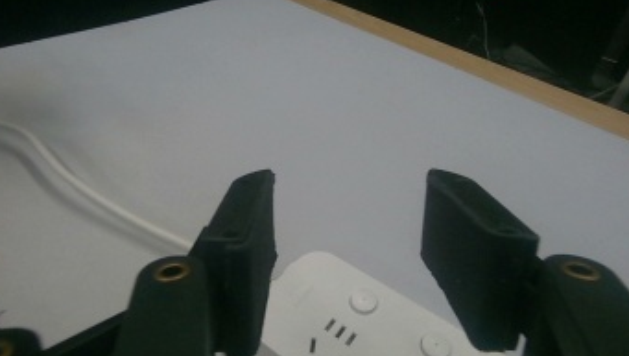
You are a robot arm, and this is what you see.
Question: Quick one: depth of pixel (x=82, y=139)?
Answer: approximately 36.2cm

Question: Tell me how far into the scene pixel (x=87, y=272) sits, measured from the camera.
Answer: approximately 25.6cm

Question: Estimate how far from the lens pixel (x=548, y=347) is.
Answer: approximately 6.6cm

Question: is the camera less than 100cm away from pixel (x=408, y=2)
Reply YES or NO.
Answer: NO

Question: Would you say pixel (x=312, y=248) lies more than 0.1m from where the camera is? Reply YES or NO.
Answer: YES

